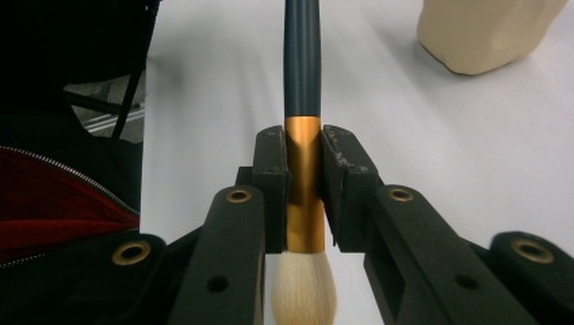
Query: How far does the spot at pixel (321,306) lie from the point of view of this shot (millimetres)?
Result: 86 mm
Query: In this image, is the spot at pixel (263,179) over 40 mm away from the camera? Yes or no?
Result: yes
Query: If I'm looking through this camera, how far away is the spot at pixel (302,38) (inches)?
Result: 3.5 in
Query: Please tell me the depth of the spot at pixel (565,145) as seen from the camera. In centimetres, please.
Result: 21.2 cm
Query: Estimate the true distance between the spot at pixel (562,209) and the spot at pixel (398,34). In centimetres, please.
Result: 21.5 cm
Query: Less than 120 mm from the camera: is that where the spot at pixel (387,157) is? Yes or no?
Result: no
